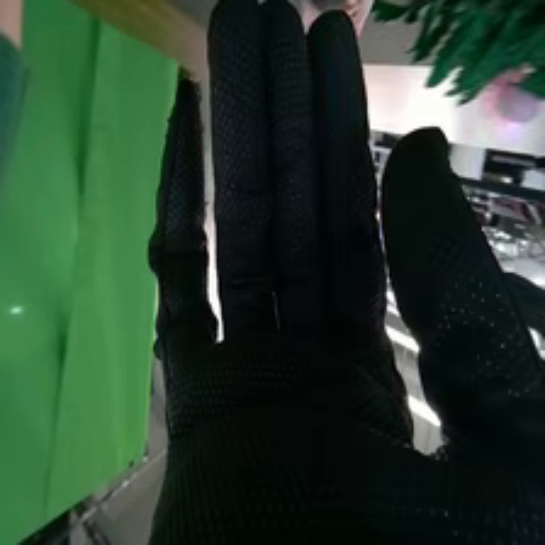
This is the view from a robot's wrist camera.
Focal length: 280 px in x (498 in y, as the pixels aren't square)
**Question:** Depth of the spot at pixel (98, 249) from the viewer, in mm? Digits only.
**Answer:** 958

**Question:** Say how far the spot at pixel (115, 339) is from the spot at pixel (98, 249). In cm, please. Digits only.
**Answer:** 21.2

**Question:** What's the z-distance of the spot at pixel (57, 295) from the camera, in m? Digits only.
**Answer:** 0.906

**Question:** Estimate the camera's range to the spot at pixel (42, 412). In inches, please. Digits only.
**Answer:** 36.8

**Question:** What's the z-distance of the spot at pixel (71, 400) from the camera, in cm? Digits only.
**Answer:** 99.1

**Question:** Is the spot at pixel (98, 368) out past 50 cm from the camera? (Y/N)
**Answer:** Y.

